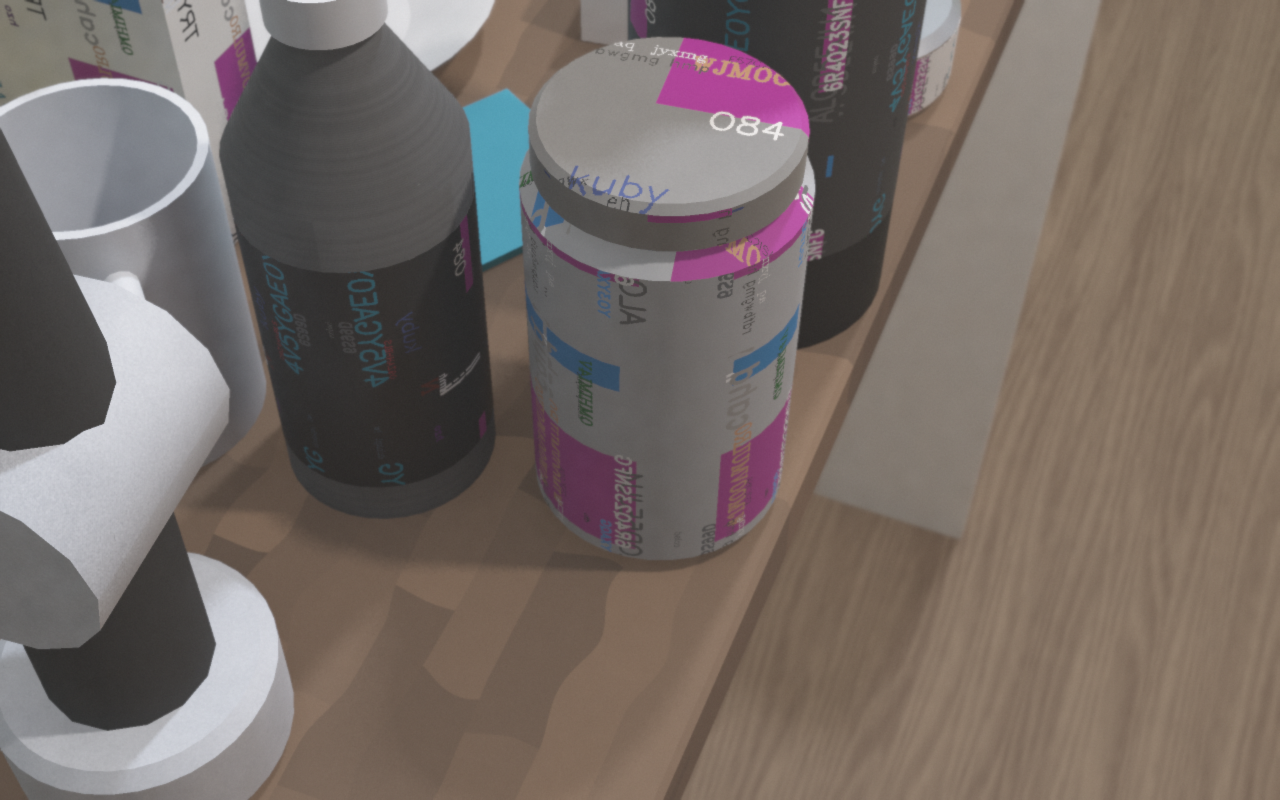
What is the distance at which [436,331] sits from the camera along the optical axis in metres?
0.44

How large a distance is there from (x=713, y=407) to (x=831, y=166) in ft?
0.32

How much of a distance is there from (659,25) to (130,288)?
0.16 m

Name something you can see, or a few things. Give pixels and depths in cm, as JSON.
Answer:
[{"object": "jar", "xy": [663, 291], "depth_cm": 39.0}]

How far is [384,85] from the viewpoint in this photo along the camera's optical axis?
15.55 inches

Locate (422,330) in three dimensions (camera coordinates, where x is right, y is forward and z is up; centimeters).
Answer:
(-5.8, 43.5, 1.9)

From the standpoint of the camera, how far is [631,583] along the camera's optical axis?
47.2cm

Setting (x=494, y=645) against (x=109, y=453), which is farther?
(x=494, y=645)

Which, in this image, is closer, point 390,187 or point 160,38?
point 390,187

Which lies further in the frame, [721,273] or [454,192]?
[454,192]

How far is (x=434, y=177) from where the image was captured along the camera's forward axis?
0.41 meters

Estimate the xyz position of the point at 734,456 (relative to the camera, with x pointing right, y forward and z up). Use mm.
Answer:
(26, 445, -15)

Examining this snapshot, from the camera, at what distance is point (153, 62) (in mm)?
506

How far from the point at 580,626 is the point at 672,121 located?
149 millimetres

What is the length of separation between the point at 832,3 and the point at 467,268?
121mm

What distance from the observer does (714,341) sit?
40.6 cm

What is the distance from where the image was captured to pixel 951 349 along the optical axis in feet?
4.45

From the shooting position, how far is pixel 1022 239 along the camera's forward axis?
4.091ft
